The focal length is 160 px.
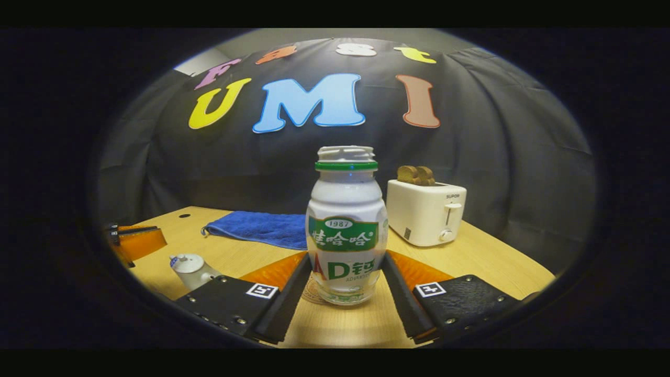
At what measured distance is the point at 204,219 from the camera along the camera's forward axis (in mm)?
404

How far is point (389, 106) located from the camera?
39.1 cm

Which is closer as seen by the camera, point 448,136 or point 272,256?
point 272,256

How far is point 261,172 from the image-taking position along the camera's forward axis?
47.5 cm

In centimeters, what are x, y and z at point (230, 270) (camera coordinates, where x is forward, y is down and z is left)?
(19.8, 13.6, 18.1)

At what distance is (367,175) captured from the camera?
0.101m

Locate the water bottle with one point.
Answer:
[345, 225]

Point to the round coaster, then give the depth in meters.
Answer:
(312, 293), 0.171 meters

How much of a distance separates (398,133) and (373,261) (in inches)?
17.89

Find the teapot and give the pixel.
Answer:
[191, 268]

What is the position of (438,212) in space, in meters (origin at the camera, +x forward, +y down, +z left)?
(0.255, 0.024, -0.197)

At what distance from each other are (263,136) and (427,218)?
0.527 metres

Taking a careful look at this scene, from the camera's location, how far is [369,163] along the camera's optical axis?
9.7cm

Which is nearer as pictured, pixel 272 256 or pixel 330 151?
pixel 330 151

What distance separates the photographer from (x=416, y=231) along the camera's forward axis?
280 mm

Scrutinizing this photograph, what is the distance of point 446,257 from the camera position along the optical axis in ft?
0.761

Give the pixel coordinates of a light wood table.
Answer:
(487, 262)

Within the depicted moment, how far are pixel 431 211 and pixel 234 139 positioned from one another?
0.644 m

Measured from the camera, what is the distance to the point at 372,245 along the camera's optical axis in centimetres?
10.4

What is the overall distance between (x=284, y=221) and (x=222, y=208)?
375 mm

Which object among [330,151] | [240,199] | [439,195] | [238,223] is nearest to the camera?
[330,151]

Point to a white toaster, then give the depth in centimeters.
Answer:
[425, 212], 26.3 centimeters
